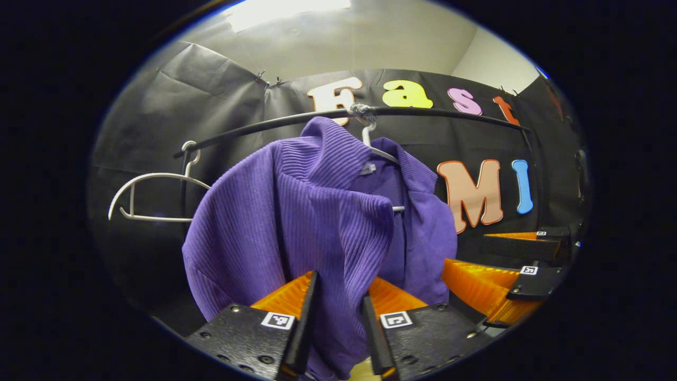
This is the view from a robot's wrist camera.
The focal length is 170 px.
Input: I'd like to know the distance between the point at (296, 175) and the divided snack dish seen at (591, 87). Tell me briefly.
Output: There isn't a divided snack dish in this view.
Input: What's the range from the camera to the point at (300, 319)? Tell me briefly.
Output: Somewhere near 6.0 cm.
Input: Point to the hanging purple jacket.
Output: (318, 221)
